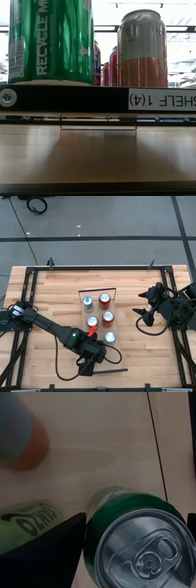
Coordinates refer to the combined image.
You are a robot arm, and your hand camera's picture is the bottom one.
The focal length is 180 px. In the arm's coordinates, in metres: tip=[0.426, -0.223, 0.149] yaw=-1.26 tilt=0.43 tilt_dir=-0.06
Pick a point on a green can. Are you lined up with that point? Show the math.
Green can: pixel (142, 550)
Going straight down, the gripper lands at: (137, 522)
Gap right in the picture ~ -0.003 m
Gap up in the picture ~ -0.012 m
Picture right, in the arm's axes = (cos(yaw), sin(yaw)) = (cos(-1.26), sin(-1.26)) = (0.306, -0.952)
Picture up, in the arm's axes = (-sin(yaw), cos(yaw)) = (0.952, 0.306)
Move = gap right * picture right + gap up * picture up = -0.003 * (0.306, -0.952) + (-0.012) * (0.952, 0.306) = (-0.012, -0.001) m
Target = tip + move = (0.426, -0.223) + (-0.012, -0.001) = (0.414, -0.224) m
Length of the move = sqrt((-0.012)**2 + (-0.001)**2) = 0.012 m
Lined up (within 0.02 m)? 0.012 < 0.02, so yes
